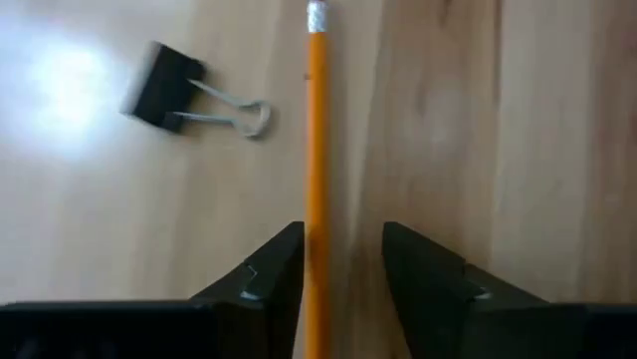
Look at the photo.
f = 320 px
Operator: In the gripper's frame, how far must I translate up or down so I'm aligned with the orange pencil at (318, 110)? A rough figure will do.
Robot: up by 0.04 meters
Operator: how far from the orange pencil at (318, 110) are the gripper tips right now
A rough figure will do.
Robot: 0.05 meters
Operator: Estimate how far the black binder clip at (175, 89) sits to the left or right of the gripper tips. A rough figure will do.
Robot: left by 0.07 meters
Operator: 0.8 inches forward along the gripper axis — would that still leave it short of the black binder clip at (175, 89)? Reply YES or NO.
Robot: YES
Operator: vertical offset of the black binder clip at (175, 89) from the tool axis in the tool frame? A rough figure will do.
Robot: up by 0.05 meters
